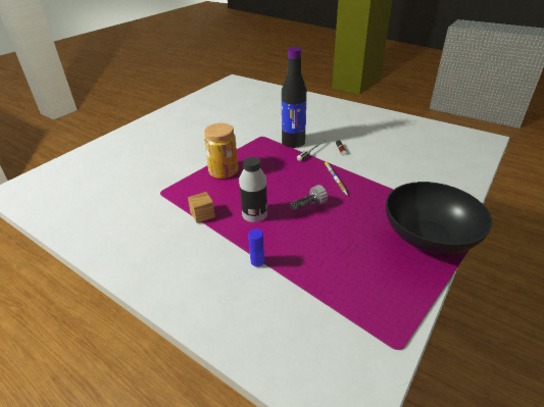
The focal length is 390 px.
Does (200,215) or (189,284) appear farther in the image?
(200,215)

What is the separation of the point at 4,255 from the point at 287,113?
1.49 meters

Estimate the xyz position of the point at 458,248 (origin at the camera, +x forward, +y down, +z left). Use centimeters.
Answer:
(60.4, 6.9, -28.8)

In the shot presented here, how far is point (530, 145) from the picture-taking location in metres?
2.30

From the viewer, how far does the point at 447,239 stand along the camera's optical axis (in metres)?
0.68

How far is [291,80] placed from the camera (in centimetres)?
85.6

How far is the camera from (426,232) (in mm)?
698

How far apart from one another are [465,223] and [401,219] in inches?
4.25

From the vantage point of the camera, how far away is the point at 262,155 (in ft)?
3.04

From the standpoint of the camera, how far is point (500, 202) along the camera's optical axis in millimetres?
1885

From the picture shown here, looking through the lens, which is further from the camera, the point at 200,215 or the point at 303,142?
the point at 303,142

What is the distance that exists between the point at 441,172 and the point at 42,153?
235.9 centimetres

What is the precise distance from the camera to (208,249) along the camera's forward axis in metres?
0.68

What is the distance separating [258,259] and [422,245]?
0.26m

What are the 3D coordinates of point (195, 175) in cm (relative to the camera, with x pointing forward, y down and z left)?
(86.3, -6.3, 17.3)

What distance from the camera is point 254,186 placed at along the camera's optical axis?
68.3cm

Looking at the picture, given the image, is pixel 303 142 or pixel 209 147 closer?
pixel 209 147
